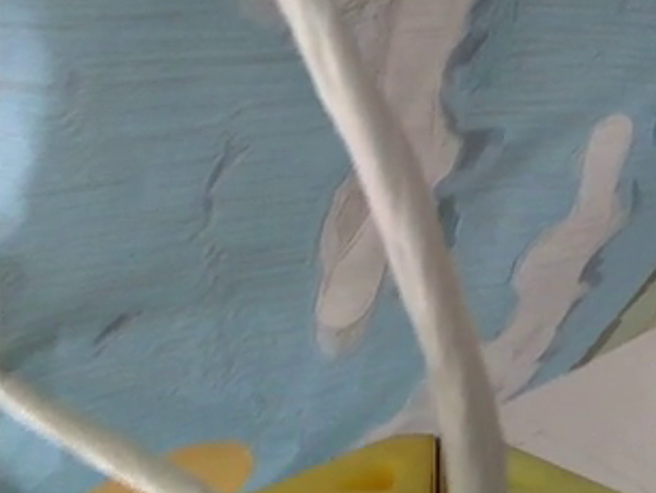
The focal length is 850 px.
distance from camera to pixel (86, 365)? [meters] around 0.128 meters
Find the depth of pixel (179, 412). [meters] around 0.146 meters
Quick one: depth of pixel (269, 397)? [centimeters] around 15.5 centimeters
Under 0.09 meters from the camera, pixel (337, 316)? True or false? false
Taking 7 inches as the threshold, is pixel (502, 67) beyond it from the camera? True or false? false
